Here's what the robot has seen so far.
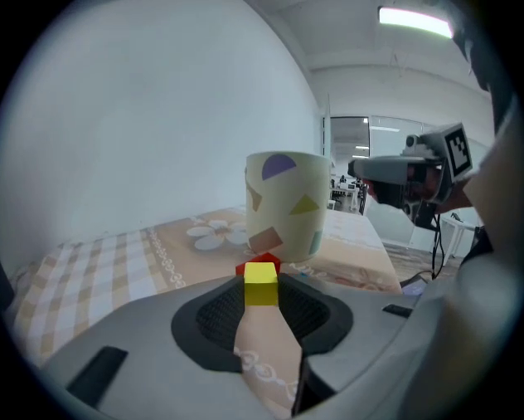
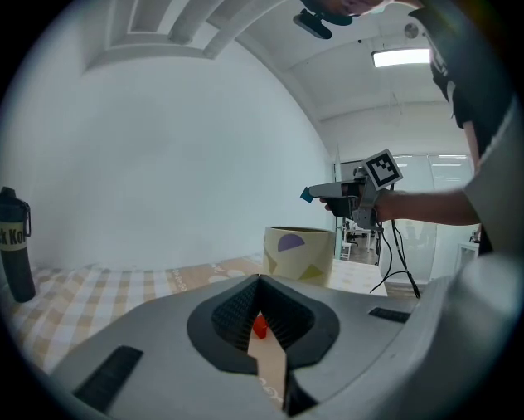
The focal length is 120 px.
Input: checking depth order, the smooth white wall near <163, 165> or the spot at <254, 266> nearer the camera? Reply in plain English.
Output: Closer: the smooth white wall near <163, 165>
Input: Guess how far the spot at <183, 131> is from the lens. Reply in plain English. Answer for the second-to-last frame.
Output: Roughly 358 mm from the viewpoint.
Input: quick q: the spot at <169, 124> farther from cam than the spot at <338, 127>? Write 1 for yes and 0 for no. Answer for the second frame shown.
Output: 0
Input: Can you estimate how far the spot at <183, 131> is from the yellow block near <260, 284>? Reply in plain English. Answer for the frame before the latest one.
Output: Estimated: 513 mm.
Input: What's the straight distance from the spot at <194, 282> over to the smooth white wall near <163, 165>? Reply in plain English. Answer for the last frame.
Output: It's about 408 mm.
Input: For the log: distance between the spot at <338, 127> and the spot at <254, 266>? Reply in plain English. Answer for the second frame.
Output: roughly 3509 mm
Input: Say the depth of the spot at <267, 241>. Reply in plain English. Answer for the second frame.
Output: Looks like 281 mm.
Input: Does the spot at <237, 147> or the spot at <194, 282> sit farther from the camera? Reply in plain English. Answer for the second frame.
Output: The spot at <237, 147> is further away.
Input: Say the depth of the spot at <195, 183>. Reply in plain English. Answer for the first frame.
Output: I'd say 445 mm.
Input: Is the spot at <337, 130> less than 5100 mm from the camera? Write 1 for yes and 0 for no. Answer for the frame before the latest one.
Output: 1
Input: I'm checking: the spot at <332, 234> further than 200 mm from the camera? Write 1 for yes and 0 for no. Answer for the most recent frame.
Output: 1
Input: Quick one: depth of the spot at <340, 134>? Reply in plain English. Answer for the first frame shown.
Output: Estimated at 2446 mm.
